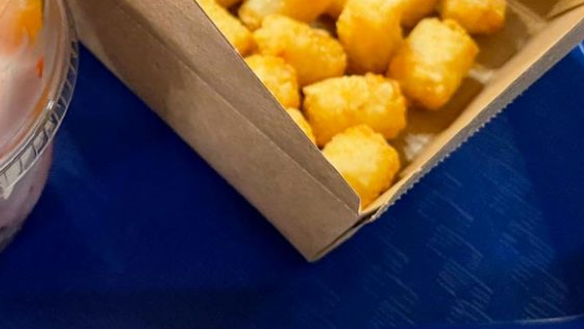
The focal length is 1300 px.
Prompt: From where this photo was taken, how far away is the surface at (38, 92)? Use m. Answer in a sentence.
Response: The surface at (38, 92) has a depth from the camera of 0.339 meters.

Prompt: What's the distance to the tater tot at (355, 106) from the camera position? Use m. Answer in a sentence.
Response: Along the camera's viewing axis, the tater tot at (355, 106) is 0.393 meters out.

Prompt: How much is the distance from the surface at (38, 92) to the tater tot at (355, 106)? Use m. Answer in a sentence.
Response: As the crow flies, the surface at (38, 92) to the tater tot at (355, 106) is 0.106 meters.

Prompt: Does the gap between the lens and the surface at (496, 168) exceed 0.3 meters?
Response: yes

